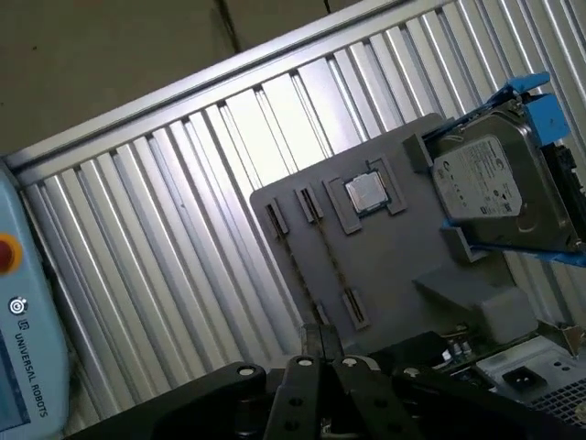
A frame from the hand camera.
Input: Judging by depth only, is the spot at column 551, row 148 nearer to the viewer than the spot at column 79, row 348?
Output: yes
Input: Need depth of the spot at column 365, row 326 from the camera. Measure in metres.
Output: Estimated at 0.357 meters.
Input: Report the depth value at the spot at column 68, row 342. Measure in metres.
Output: The depth is 0.363 meters.
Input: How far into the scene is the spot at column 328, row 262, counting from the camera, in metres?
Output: That's 0.356 meters.
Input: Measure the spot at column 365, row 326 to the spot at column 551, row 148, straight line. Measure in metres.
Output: Approximately 0.223 meters.
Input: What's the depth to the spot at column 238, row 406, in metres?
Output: I'd say 0.102 meters.
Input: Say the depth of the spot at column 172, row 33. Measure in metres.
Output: Maybe 1.047 meters.
